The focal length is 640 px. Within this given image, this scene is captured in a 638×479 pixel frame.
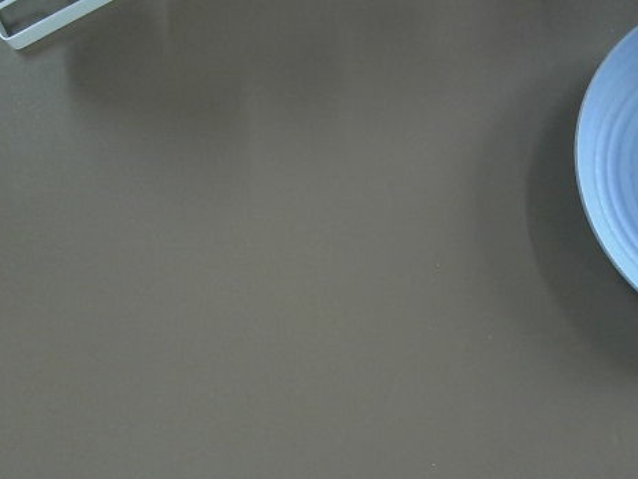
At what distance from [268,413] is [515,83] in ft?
0.866

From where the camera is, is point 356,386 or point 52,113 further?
point 52,113

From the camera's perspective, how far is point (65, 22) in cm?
43.4

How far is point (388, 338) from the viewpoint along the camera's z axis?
39.1 cm

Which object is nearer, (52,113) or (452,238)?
(452,238)

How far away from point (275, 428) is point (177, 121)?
0.204 meters

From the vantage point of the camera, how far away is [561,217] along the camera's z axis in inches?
15.67

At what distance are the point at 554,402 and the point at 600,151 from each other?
160 mm

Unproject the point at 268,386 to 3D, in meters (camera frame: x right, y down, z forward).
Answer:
(-0.031, 0.089, 0.390)

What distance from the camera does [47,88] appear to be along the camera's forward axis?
0.428 m

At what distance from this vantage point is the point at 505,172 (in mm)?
405

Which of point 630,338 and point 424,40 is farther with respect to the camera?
point 424,40

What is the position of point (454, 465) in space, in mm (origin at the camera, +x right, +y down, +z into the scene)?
(81, 136, 377)

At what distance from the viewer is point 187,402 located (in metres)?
0.391

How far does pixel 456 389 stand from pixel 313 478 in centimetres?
10.1

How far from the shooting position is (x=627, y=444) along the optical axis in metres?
0.373

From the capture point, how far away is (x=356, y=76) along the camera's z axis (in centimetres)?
41.9

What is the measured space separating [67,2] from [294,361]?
11.02 inches

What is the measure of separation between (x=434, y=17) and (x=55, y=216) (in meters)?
0.277

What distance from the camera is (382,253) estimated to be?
40.0cm

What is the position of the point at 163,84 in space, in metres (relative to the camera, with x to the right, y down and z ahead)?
(-0.101, -0.101, 0.425)
